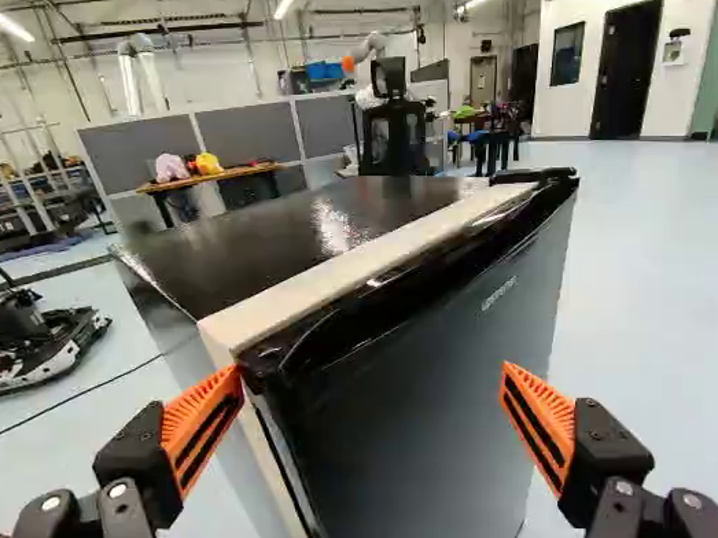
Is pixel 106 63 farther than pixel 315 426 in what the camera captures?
Yes

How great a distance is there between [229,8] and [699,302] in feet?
25.34

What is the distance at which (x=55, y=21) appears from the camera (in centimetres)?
491.7

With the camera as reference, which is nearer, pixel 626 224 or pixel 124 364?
pixel 124 364

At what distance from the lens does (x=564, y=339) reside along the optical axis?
129.4 cm

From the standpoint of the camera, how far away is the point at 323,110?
3249 millimetres

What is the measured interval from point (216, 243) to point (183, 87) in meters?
7.18

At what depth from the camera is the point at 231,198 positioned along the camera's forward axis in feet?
9.97

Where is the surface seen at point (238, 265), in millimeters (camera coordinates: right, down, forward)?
(-103, -2, 285)

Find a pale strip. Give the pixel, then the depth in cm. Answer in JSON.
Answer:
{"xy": [356, 268], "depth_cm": 24.4}

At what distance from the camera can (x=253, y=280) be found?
0.820 feet

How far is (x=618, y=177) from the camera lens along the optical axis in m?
3.62

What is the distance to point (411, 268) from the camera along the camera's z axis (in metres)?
0.23

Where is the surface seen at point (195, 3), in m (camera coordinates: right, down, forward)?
(-2.722, -4.419, 5.903)

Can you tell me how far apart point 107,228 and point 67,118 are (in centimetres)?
206.0

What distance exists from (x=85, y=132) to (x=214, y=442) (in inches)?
124.00

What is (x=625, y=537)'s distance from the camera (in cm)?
8.0

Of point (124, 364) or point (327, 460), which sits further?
point (124, 364)
